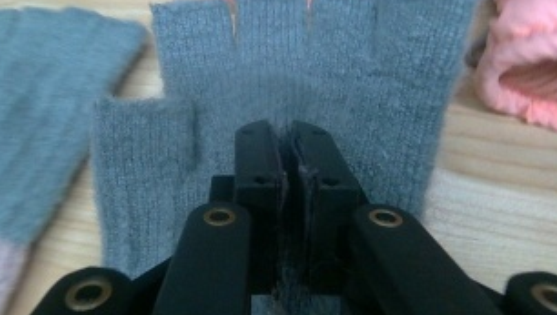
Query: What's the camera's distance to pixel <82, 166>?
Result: Around 15.2cm.
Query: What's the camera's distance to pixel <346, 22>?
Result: Around 11.9cm.
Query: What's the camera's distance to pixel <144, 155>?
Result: Around 10.3cm.
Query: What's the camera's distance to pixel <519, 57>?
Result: Around 12.1cm.
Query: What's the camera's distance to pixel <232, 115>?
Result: Around 10.5cm.
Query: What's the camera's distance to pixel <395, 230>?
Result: Around 6.9cm.
